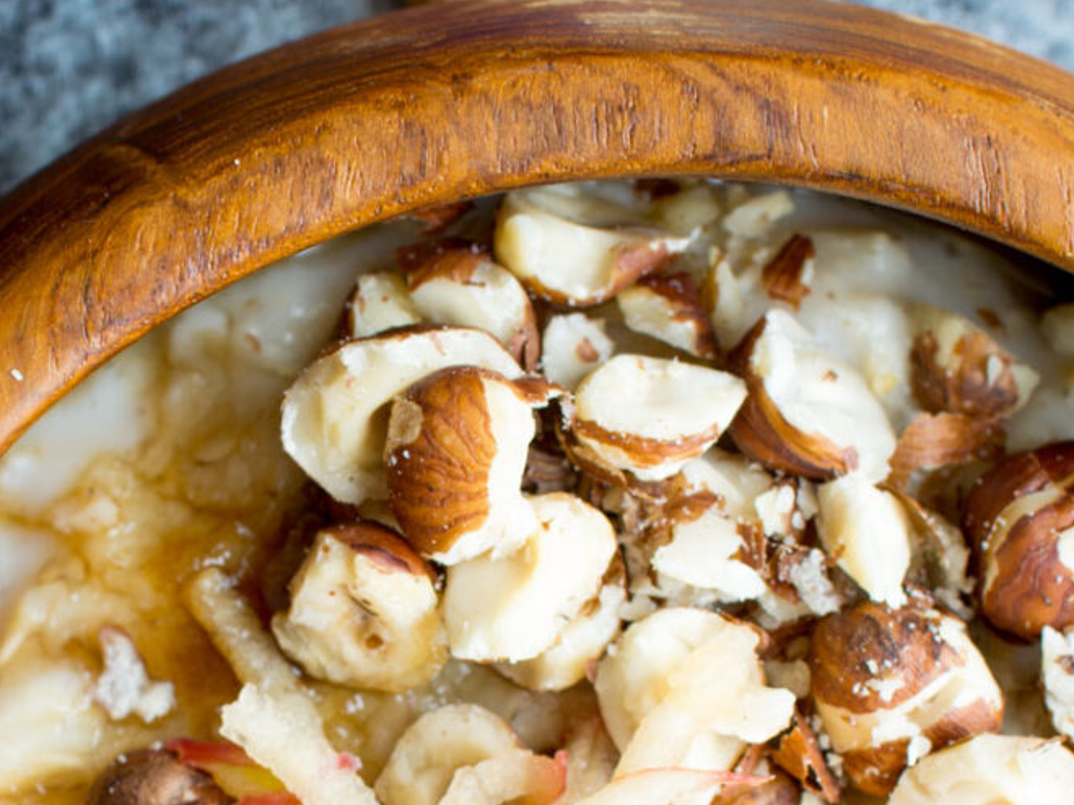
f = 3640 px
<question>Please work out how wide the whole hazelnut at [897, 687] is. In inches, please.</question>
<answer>0.4 inches</answer>
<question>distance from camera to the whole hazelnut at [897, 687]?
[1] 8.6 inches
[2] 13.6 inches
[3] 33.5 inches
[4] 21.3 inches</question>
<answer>[1] 8.6 inches</answer>
